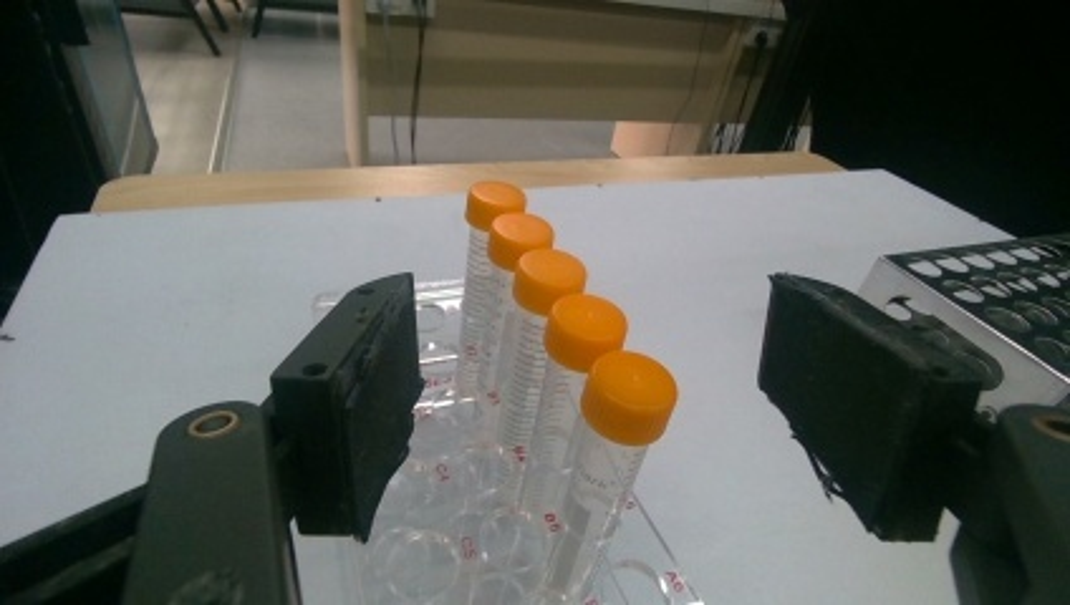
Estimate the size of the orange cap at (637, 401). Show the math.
Physical span ≈ 1.9 cm
Endpoints: (585, 384), (669, 412)
Span in the image = sqrt((669 - 585)^2 + (412 - 384)^2) = 89 px
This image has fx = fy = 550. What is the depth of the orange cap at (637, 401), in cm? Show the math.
Distance from the camera = focal length * physical span / span in the image = 550 * 1.9 / 89 = 11.7 cm
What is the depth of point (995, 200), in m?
1.026
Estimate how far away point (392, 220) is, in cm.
40.2
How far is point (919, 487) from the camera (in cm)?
7.2
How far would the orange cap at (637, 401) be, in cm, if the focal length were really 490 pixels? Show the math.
Distance from the camera = focal length * physical span / span in the image = 490 * 1.9 / 89 = 10.5 cm
